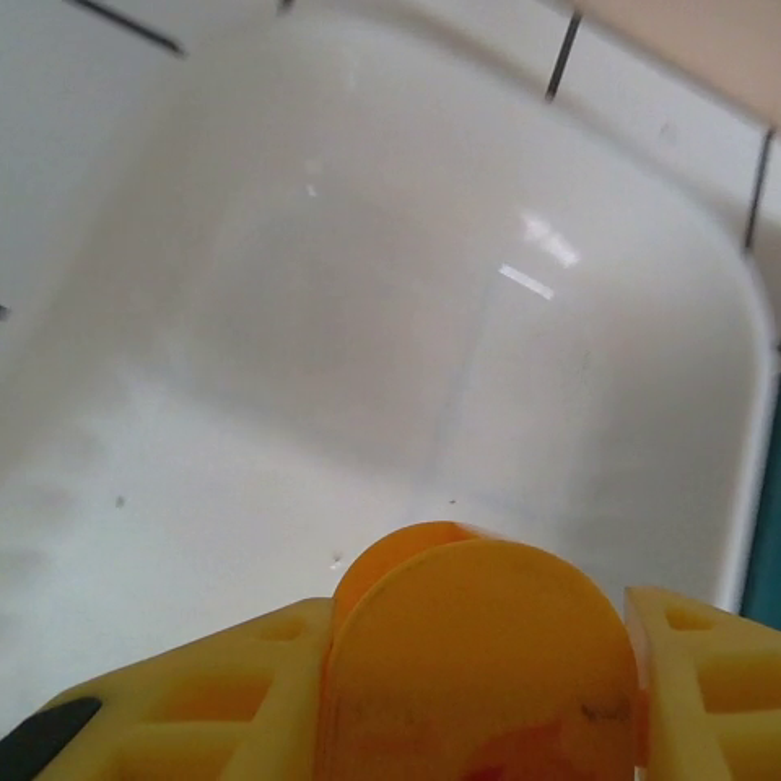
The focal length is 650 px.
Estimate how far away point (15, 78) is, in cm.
18.6
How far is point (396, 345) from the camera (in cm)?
20.4
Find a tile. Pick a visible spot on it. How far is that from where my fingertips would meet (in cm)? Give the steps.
Where the fingertips would meet: at (458, 628), depth: about 9.4 cm
Tile: at (677, 129), depth: about 26.4 cm
Forward = object depth - fingertip depth = 26.4 - 9.4 = 17.0 cm
Right of the fingertips: about 9.3 cm
Down from the fingertips: about -14.3 cm
Straight-line distance = sqrt(forward^2 + right^2 + down^2) = sqrt(17.0^2 + 9.3^2 + (-14.3)^2) = 24.1 cm
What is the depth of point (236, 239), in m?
0.19
